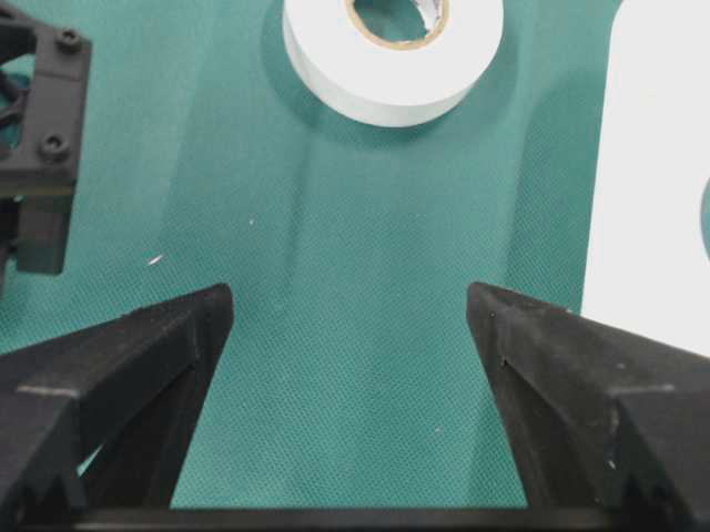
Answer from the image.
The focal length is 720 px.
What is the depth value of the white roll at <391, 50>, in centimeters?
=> 24.1
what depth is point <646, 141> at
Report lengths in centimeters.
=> 26.9
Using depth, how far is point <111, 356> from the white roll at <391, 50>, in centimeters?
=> 17.0
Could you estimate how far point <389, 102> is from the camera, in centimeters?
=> 24.0
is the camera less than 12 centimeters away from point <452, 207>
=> No
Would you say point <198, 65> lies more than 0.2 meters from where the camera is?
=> Yes
